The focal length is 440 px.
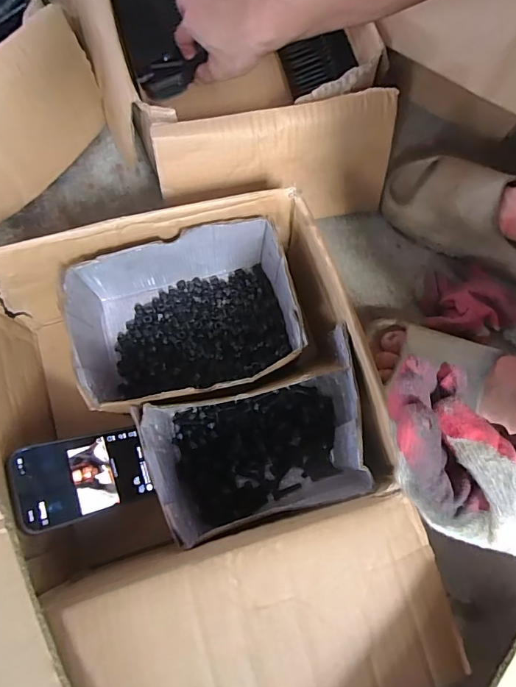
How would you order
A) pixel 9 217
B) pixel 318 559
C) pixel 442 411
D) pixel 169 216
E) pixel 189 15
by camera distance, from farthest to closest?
pixel 9 217 → pixel 189 15 → pixel 169 216 → pixel 318 559 → pixel 442 411

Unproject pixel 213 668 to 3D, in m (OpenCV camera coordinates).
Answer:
(-0.031, 0.227, 0.300)

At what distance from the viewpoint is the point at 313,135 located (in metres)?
0.467

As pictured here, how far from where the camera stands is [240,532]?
0.351 metres

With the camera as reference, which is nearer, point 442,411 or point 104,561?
point 442,411

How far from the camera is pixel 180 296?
500mm

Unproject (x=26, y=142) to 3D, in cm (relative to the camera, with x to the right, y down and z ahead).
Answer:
(-27.3, -23.7, 51.9)

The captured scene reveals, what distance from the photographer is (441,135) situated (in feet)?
1.987

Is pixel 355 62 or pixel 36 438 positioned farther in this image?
pixel 355 62

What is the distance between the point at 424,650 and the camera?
0.316m

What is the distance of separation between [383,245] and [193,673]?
0.483m

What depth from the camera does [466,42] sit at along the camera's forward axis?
0.480m

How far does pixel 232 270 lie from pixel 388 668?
402 millimetres

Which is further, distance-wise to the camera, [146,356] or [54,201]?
[54,201]

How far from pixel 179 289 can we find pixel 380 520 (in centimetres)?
32.2

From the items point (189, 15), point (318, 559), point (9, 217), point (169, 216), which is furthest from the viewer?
point (9, 217)

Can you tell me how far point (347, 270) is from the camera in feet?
1.785

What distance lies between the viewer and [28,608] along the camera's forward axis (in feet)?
0.934

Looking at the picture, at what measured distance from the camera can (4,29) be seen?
497 mm

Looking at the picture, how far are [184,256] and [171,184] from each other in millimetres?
80

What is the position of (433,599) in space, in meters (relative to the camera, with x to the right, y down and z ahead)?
(0.131, 0.192, 0.322)

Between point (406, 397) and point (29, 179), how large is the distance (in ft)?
1.728

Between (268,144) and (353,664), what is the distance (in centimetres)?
46.7
